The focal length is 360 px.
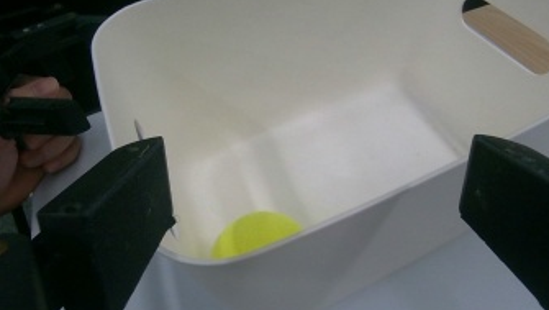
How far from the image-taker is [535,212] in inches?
2.88

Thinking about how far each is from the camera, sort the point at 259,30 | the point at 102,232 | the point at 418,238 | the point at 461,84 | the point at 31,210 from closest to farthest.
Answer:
the point at 102,232, the point at 418,238, the point at 259,30, the point at 461,84, the point at 31,210

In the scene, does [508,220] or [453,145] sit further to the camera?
[453,145]

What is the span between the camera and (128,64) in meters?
0.23

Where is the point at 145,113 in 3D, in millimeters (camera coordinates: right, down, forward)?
(-87, -28, 245)

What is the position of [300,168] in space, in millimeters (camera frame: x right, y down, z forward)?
(23, 11, 309)

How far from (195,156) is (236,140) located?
40 millimetres

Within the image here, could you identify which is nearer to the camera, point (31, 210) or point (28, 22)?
point (28, 22)

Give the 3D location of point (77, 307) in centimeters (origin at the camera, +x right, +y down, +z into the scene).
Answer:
(-3.8, 3.0, 7.1)

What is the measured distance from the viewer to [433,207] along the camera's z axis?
0.15 m

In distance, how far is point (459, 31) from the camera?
0.28 m

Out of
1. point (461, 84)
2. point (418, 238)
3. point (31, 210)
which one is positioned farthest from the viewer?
point (31, 210)

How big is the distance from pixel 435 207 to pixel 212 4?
0.19 m

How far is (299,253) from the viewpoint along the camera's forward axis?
12.8cm

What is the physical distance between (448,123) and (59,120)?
0.30 m

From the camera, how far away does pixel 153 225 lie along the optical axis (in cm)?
8.9

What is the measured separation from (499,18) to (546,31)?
282 mm

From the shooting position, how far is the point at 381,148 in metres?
0.31

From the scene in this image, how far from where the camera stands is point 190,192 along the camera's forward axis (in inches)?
11.75

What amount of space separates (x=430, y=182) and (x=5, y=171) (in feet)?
1.03

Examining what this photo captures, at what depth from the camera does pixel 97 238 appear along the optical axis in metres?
0.07

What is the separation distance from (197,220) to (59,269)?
0.726 feet

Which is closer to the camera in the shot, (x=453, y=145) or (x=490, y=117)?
(x=490, y=117)
